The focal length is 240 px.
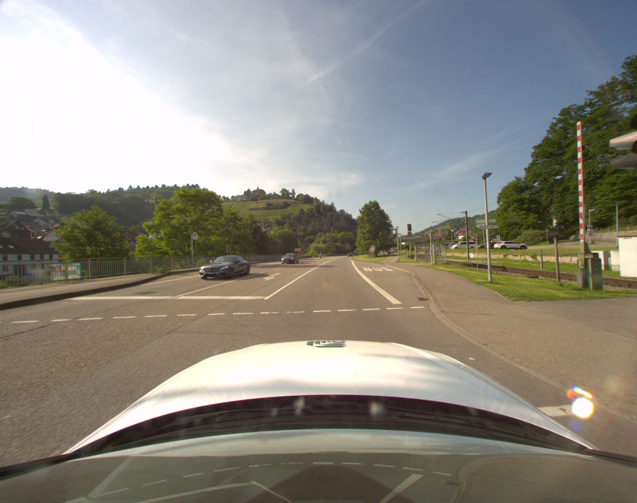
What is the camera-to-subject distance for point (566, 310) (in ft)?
19.9

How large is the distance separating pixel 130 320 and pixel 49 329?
1.35 metres

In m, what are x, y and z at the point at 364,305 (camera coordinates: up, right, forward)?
(-1.57, 1.19, 6.83)

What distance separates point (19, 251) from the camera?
67241 millimetres

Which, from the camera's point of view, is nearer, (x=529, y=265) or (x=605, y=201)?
(x=529, y=265)

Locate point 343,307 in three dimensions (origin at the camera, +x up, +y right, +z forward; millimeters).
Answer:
(-1559, 560, 6565)

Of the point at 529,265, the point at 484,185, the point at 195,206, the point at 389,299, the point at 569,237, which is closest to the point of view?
the point at 389,299

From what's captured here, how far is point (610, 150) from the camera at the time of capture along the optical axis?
9.62 ft

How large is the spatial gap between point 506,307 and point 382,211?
5940 cm

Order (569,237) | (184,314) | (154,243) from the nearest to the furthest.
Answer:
(184,314), (154,243), (569,237)

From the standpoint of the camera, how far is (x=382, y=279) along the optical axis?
13455mm

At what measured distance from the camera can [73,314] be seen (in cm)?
619

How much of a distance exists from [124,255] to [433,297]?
2358cm

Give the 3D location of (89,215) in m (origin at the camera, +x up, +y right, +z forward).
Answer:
(2.89, -19.45, 19.85)

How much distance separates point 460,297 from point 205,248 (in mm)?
27808

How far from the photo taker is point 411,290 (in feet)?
30.7

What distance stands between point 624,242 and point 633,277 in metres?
2.02

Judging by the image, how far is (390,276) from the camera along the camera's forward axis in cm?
1487

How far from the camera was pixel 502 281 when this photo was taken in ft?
35.6

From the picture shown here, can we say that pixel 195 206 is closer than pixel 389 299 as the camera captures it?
No

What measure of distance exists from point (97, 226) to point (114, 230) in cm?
110

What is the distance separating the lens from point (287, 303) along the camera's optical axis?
7.34 m

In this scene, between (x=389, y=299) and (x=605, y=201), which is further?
(x=605, y=201)
